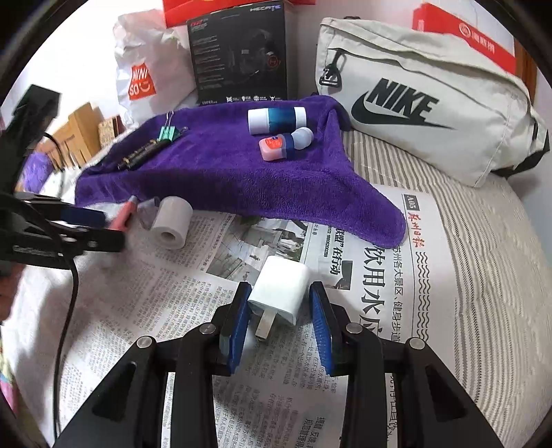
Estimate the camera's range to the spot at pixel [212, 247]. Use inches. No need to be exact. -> Approximately 6in.
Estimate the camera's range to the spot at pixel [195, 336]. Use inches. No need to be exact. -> Approximately 3in.
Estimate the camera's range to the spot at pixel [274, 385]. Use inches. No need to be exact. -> Approximately 3in.
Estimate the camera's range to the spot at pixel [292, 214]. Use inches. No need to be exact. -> Approximately 6in.
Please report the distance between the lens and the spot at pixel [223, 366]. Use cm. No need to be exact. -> Roughly 6cm from the viewpoint.
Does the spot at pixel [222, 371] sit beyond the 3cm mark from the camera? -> Yep
